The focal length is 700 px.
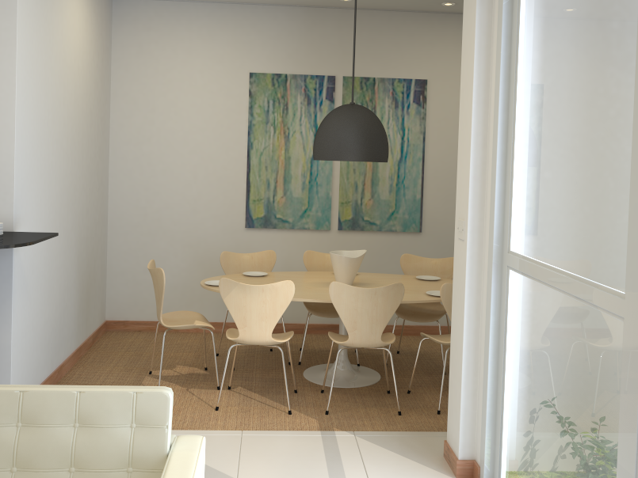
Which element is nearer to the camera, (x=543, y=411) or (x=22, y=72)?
(x=543, y=411)

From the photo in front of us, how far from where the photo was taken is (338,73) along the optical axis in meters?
6.72

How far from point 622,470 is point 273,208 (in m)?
4.73

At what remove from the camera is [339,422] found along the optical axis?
15.4 ft

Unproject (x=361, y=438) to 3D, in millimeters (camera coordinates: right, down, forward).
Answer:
(258, 1223, 4417)

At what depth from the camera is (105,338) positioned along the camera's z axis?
6.57m

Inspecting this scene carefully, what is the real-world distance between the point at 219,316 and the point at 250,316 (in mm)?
2229

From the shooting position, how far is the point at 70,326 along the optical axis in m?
5.60

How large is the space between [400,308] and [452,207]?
1389 millimetres

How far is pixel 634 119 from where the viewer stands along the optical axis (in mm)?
2336

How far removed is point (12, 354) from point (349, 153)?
2.63 meters

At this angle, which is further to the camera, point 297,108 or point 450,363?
point 297,108

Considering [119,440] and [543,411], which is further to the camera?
[543,411]

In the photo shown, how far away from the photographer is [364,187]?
22.4 feet

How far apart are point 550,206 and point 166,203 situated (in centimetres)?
444

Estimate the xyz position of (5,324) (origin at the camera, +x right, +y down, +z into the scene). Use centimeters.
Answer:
(-191, 52, 431)

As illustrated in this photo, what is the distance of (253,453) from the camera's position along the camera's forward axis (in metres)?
4.16

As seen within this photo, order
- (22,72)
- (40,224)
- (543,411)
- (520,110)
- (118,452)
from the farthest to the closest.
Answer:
(40,224), (22,72), (520,110), (543,411), (118,452)

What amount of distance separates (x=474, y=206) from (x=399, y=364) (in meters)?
2.60

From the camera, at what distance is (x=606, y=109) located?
2552mm

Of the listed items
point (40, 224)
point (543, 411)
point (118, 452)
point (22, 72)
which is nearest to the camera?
point (118, 452)

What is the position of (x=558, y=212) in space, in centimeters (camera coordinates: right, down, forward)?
(102, -11, 299)

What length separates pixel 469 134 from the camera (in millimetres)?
3759
